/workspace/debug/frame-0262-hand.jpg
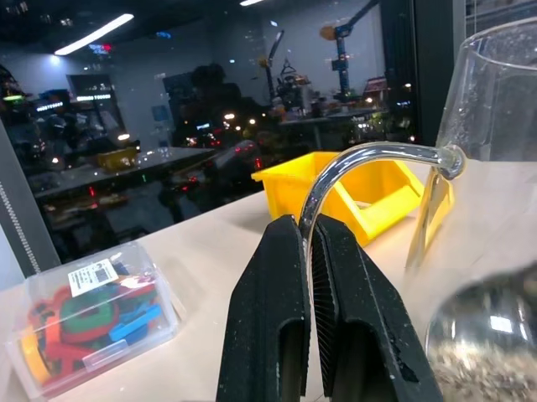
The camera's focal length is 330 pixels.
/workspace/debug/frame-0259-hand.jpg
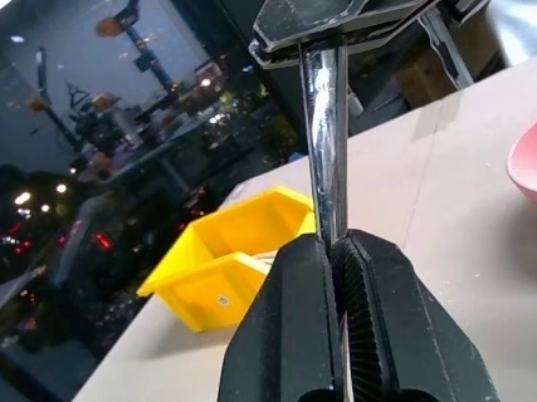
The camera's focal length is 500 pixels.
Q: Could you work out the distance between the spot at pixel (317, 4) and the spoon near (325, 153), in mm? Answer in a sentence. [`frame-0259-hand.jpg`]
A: The real-world distance between the spot at pixel (317, 4) and the spoon near (325, 153) is approximately 29 millimeters.
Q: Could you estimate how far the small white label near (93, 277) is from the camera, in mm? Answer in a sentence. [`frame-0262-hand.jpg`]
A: The picture puts the small white label near (93, 277) at a depth of 268 millimeters.
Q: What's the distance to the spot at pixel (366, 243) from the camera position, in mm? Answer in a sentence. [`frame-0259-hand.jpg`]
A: Looking through the camera, the spot at pixel (366, 243) is about 88 millimeters away.
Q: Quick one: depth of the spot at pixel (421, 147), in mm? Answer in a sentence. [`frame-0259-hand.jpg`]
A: The z-distance from the camera to the spot at pixel (421, 147) is 538 millimeters.
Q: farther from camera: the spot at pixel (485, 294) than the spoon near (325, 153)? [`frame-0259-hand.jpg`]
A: Yes.
